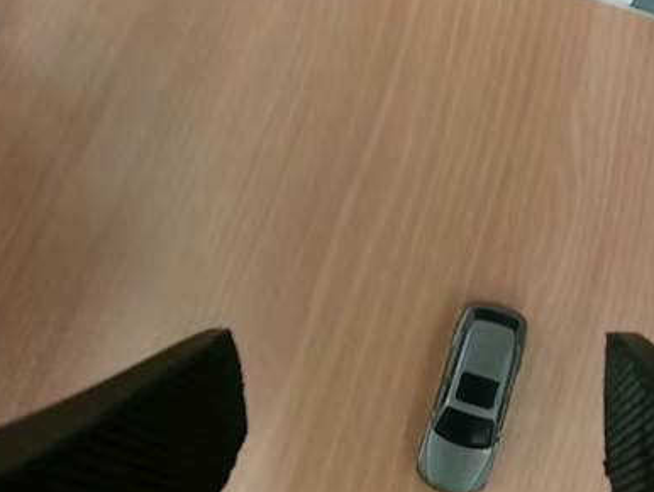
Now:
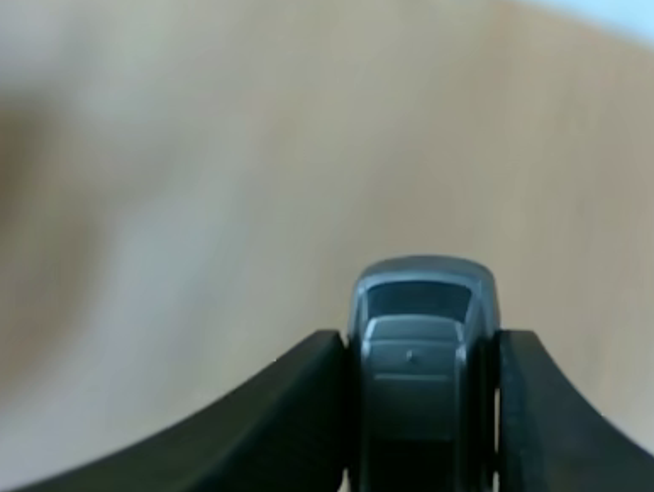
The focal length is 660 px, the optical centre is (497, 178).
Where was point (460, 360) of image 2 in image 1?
moved
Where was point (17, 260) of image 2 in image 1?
out of view
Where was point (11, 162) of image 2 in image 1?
out of view
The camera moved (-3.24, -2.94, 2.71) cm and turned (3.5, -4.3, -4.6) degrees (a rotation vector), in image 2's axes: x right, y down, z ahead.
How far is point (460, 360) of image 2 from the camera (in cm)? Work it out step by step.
In image 1: it moved, so can't triangulate
Estimated depth ≈ 10.3 cm
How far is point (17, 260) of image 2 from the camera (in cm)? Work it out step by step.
In image 1: out of view, so can't triangulate
Estimated depth ≈ 22.5 cm
